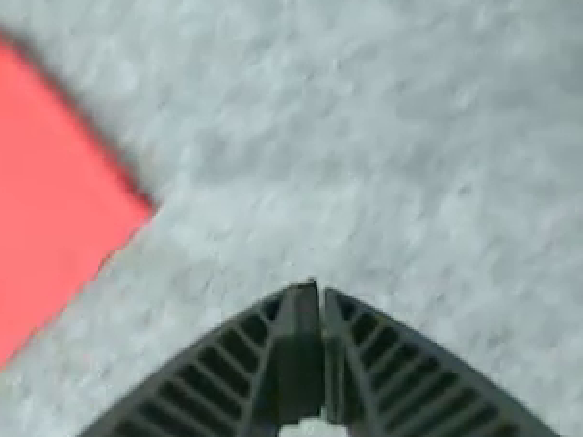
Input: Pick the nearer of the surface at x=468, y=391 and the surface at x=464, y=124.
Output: The surface at x=468, y=391.
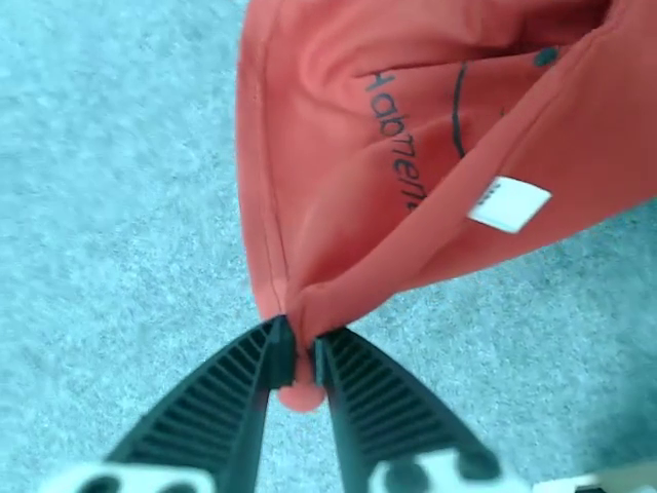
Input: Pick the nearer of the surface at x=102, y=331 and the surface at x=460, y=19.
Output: The surface at x=460, y=19.
